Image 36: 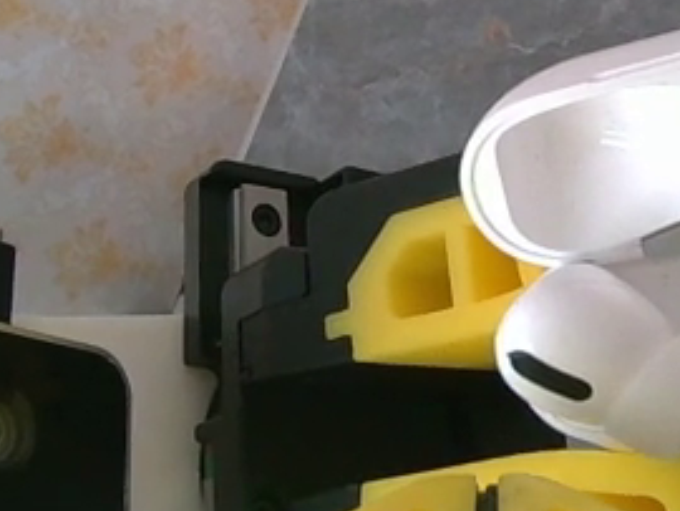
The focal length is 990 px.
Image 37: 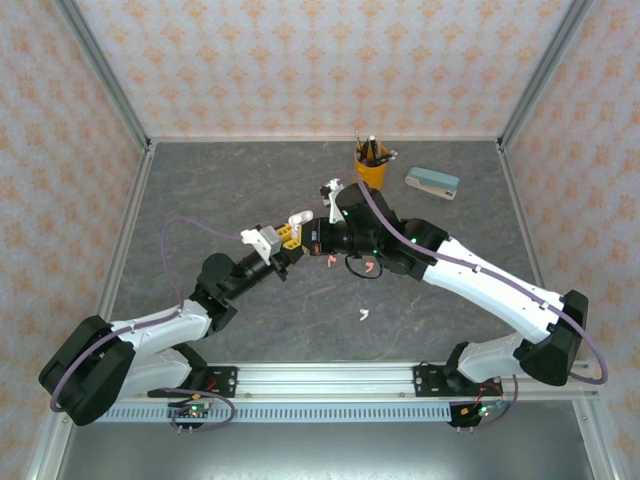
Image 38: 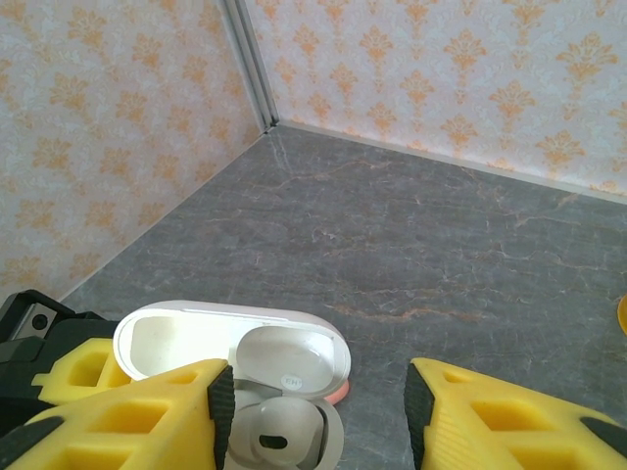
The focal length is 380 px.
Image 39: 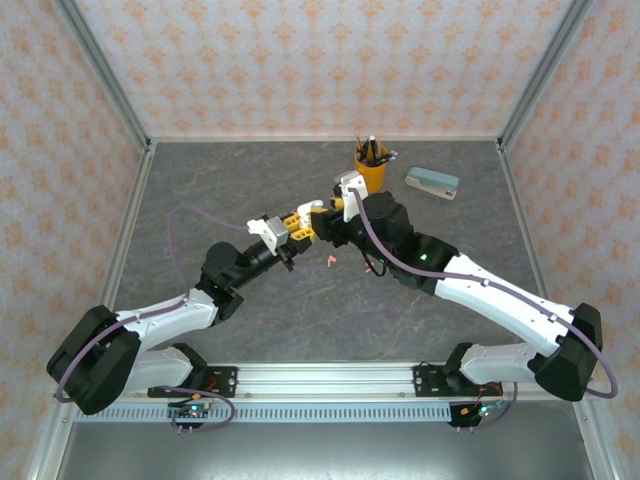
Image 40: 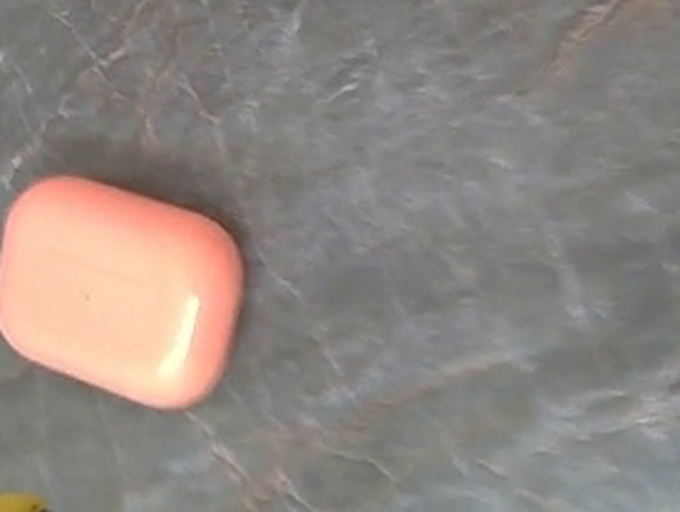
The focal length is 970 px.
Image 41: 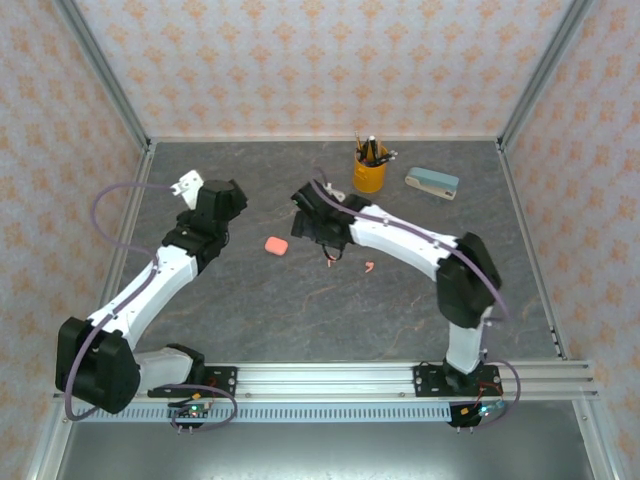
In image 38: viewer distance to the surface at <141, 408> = 0.07 m
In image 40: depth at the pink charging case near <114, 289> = 0.22 m
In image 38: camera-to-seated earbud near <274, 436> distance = 0.10 m
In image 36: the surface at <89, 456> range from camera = 0.12 m
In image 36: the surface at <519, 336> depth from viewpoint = 0.10 m
